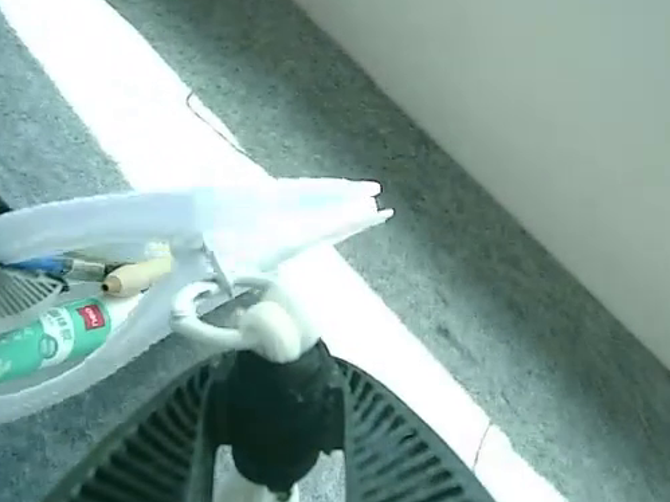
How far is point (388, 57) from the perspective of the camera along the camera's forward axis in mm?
487

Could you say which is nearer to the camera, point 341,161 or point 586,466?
point 586,466

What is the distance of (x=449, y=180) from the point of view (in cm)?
47.3

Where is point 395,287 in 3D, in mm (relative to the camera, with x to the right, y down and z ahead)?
(40, 24, 398)

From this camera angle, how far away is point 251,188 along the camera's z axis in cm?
13.4

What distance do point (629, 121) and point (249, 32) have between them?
0.942 feet

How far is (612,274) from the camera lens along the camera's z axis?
17.57 inches

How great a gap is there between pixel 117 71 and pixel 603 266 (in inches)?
14.64

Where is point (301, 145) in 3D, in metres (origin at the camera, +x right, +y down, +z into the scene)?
(-0.024, -0.077, 0.438)

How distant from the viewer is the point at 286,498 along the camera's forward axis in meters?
0.13

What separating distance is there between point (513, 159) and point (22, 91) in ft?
1.12

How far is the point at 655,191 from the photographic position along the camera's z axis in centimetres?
39.8

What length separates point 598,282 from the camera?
458mm

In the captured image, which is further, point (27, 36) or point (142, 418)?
point (27, 36)

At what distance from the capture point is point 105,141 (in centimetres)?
37.9

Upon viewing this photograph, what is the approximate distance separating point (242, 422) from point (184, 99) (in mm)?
347
